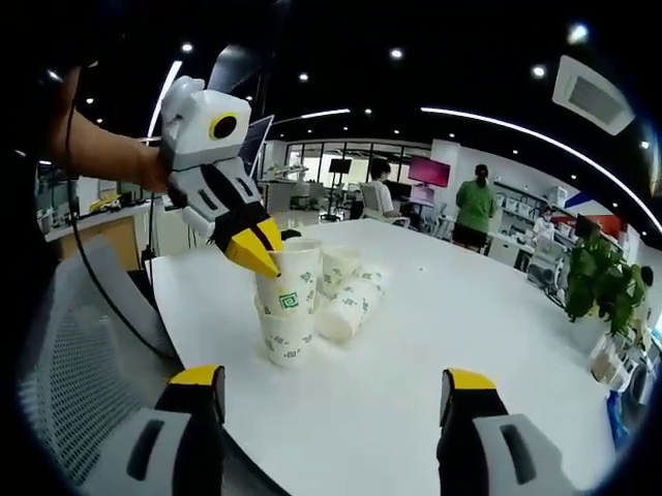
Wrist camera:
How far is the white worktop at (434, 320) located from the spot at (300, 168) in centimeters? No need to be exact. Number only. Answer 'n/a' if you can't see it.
552

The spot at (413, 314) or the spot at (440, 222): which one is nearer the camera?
spot at (413, 314)

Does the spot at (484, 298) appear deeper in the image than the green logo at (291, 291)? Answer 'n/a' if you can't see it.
Yes.

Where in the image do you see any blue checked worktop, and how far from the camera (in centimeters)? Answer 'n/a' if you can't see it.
n/a

